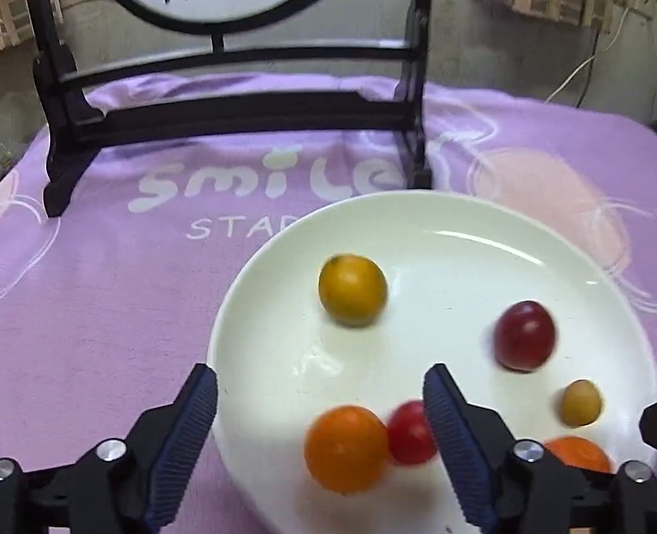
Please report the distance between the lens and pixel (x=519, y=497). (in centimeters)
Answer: 6.4 cm
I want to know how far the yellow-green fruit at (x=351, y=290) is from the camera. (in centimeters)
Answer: 21.3 cm
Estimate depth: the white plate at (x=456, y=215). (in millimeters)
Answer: 276 mm
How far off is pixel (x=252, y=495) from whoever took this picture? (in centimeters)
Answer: 13.9 cm
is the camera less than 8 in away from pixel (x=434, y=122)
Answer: no
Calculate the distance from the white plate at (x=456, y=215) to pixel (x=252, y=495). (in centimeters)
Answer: 22.4 cm
